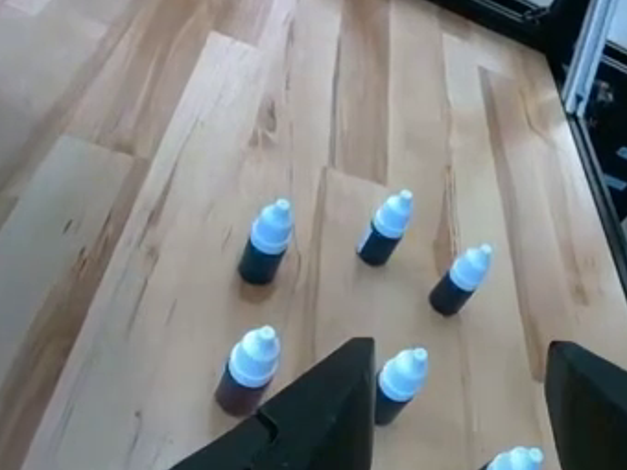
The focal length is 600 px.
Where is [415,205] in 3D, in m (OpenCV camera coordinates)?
(0.068, -0.019, 0.391)

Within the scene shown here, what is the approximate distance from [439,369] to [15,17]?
316mm

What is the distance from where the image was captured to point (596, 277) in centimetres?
40.5

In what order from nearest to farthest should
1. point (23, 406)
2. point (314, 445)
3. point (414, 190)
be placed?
1. point (314, 445)
2. point (23, 406)
3. point (414, 190)

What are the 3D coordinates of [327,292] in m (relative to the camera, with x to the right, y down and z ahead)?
(0.008, 0.030, 0.318)

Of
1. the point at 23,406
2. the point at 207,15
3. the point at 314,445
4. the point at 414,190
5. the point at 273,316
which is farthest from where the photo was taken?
the point at 207,15

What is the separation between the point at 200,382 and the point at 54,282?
2.96 inches

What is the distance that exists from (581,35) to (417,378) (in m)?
0.475

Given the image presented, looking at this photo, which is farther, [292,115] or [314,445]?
[292,115]

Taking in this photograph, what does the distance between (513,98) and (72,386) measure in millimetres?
448

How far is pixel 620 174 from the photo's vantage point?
725 mm

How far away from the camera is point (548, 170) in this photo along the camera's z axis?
1.578 feet

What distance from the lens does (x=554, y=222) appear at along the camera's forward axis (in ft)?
1.414

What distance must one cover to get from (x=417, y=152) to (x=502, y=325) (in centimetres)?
15.0

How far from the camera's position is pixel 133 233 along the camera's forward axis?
1.001ft

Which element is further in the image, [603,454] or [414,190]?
[414,190]

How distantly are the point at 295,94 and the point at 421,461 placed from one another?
265 mm

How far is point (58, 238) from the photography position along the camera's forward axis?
290 millimetres

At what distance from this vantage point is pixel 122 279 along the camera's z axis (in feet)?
0.940

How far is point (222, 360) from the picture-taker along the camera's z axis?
0.274 m

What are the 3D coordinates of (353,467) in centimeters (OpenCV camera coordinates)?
(0.6, 3.2, 8.2)

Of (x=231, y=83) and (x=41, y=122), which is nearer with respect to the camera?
(x=41, y=122)

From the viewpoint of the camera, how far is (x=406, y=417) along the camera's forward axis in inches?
11.06
